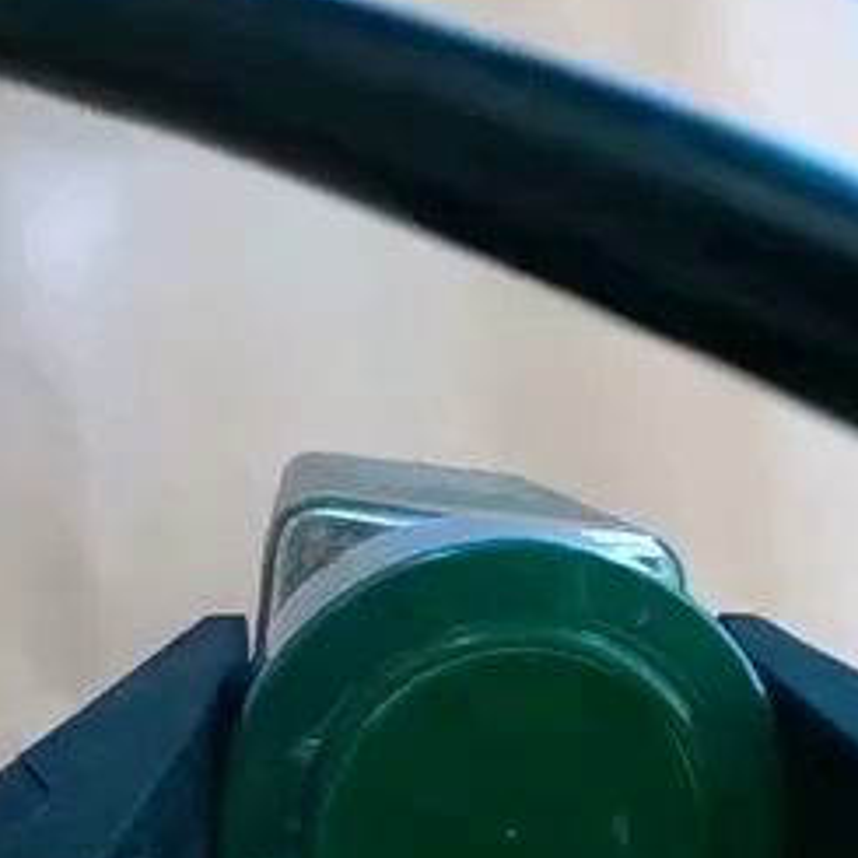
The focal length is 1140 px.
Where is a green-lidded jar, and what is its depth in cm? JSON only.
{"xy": [502, 817], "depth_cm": 8.3}
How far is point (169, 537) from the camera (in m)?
0.380
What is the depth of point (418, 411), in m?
0.401
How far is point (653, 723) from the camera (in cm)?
8.3
